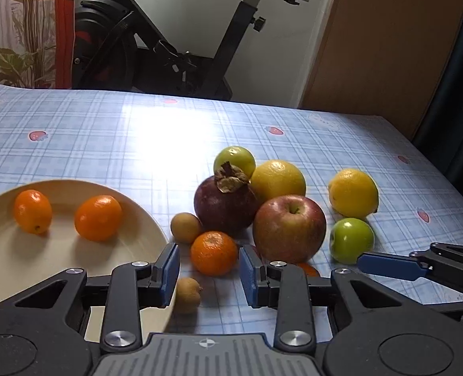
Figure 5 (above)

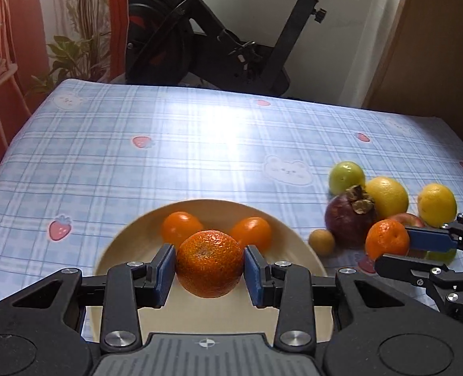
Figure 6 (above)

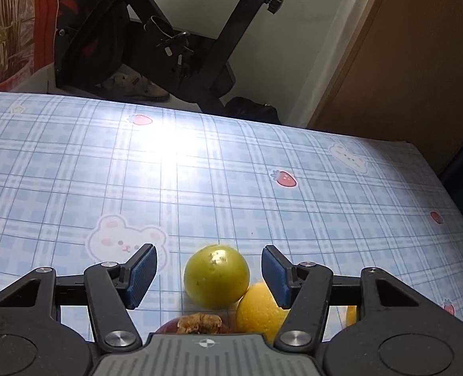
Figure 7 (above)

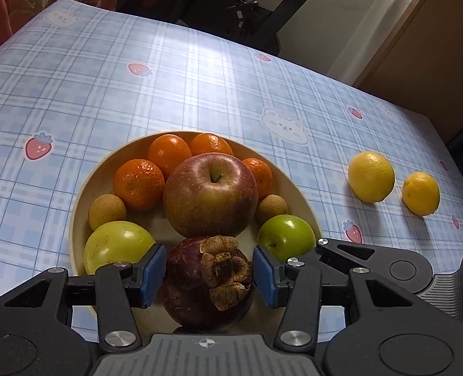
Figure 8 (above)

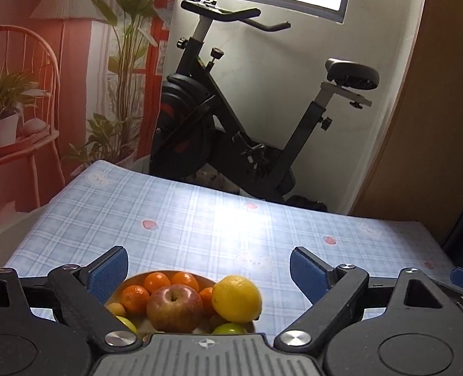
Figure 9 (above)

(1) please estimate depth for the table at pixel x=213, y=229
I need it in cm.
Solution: 53.0cm.
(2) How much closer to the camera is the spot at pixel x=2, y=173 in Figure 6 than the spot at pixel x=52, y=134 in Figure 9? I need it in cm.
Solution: 50.1cm.
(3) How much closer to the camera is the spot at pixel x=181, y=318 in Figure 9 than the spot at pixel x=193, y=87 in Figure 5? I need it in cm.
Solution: 75.8cm.
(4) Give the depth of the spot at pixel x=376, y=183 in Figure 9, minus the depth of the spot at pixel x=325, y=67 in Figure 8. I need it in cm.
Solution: -51.0cm.
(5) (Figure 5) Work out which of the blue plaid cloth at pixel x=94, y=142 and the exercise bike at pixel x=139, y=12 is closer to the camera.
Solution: The blue plaid cloth.
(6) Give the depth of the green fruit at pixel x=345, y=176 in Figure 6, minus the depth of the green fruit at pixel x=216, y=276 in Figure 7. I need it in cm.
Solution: 14.1cm.
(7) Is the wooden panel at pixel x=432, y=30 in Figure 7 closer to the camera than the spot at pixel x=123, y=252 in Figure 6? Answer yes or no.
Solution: No.
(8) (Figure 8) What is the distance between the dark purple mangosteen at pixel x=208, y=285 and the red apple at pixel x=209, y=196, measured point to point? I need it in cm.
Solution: 6.0cm.
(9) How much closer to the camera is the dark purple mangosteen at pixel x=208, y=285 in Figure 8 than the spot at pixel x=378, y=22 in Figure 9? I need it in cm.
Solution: 92.1cm.
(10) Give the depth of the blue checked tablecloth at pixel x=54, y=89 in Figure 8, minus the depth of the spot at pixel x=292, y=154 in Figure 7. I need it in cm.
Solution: -11.7cm.
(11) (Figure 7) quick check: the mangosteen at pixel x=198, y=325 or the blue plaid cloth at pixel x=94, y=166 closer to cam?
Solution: The mangosteen.
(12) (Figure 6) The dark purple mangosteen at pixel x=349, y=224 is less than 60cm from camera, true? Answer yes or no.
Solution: Yes.
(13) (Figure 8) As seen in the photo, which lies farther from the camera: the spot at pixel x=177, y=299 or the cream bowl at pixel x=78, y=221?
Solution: The cream bowl at pixel x=78, y=221.
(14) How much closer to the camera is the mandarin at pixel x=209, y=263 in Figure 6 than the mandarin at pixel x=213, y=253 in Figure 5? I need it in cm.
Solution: 9.4cm.
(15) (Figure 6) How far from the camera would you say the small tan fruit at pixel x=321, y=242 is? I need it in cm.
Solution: 27.8cm.
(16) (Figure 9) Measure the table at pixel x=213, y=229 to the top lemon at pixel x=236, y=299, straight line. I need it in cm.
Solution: 21.8cm.
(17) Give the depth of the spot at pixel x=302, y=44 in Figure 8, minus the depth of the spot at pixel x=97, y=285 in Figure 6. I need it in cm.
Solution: 113.7cm.
